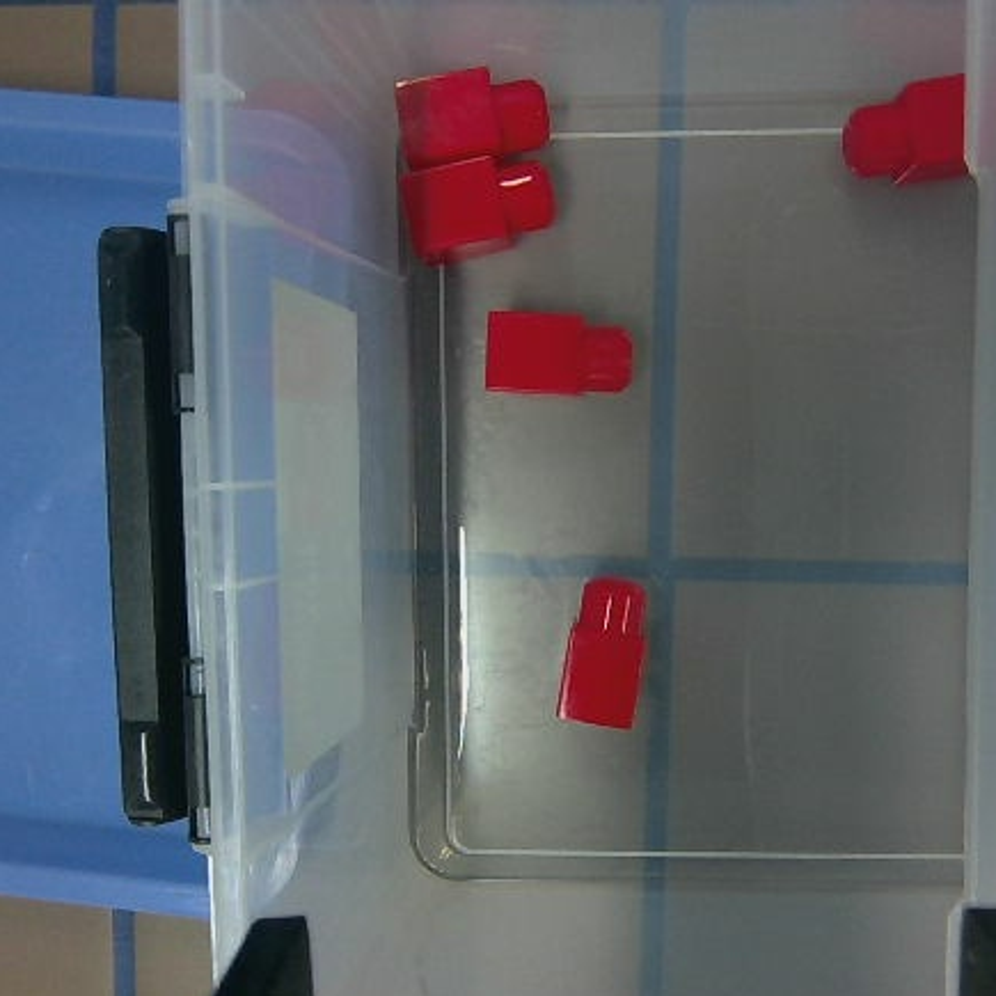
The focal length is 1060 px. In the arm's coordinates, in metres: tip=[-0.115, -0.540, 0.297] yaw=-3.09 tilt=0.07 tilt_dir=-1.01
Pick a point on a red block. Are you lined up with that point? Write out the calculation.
Red block: at (603, 653)
Going straight down, the gripper lands at: (607, 666)
Error right in the image ≈ -0.001 m
Error up in the image ≈ 0.005 m
Image right, in the arm's axes = (cos(yaw), sin(yaw)) = (cos(-3.09), sin(-3.09)) = (-0.999, -0.052)
Image up, in the arm's axes = (-sin(yaw), cos(yaw)) = (0.052, -0.999)
Move = error right × image right + error up × image up = -0.001 × (-0.999, -0.052) + 0.005 × (0.052, -0.999) = (0.001, -0.005) m
Goal = tip + move = (-0.115, -0.540) + (0.001, -0.005) = (-0.114, -0.545) m
Distance to move = √(0.001² + (-0.005)²) = 0.005 m
Lined up (within 0.02 m)? 0.005 < 0.02, so yes
